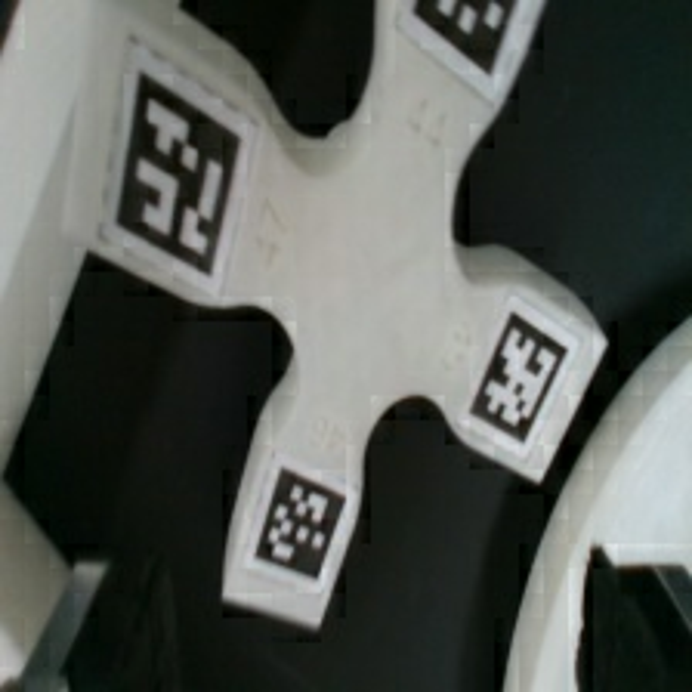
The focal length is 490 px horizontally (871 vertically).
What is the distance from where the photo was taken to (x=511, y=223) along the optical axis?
149 mm

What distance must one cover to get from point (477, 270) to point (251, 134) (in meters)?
0.058

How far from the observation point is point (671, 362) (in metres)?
0.137

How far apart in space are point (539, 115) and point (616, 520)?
0.233 feet

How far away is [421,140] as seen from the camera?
4.10 inches

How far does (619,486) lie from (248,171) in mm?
110

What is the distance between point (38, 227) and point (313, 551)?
0.089m

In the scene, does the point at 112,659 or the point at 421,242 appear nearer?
the point at 112,659

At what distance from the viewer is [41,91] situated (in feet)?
0.397

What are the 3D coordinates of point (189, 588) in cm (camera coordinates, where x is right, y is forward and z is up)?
(-5.2, 15.9, -4.5)

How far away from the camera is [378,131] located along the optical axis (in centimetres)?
10.2

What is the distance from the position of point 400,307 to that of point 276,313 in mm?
29

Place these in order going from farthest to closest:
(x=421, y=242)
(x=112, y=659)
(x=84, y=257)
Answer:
(x=84, y=257)
(x=421, y=242)
(x=112, y=659)

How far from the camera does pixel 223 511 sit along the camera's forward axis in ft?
0.517

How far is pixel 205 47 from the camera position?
0.096m

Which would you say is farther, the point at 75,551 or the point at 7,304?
the point at 75,551

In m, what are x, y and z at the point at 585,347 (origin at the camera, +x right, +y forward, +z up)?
(0.063, 0.132, -0.001)

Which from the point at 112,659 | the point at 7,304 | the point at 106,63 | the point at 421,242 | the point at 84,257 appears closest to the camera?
the point at 112,659

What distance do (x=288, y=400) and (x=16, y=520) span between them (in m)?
0.097

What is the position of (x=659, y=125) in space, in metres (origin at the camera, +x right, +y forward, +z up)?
(0.092, 0.146, 0.036)

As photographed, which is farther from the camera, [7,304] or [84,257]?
[84,257]

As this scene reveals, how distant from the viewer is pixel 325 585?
0.145 meters

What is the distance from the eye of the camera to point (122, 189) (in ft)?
0.321
